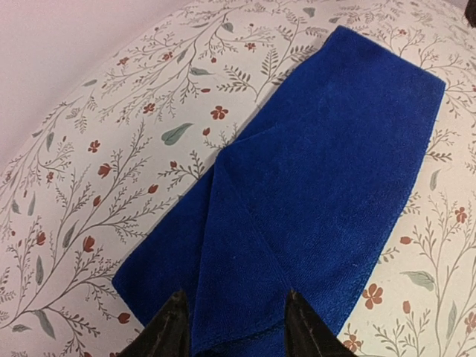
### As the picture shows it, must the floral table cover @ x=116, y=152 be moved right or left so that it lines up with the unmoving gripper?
Right

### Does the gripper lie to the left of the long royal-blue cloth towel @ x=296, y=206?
Yep

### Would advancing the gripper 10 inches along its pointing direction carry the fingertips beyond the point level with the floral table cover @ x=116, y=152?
Yep

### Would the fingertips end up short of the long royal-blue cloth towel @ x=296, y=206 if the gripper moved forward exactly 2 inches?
Yep

